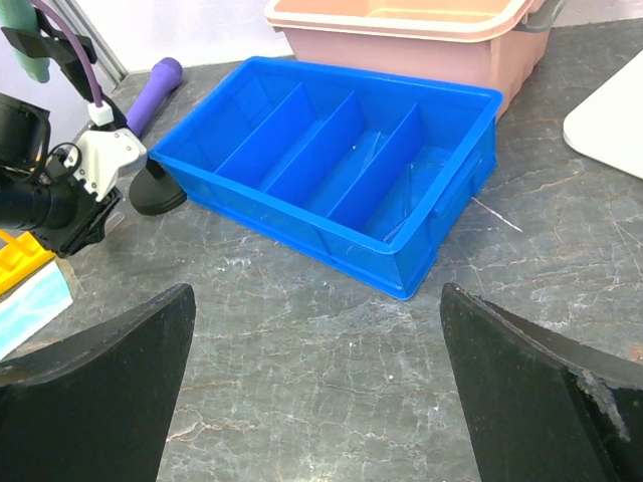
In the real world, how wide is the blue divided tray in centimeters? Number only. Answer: 20.5
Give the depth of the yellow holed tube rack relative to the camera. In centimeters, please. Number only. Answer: 58.0
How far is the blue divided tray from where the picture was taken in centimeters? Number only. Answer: 50.9
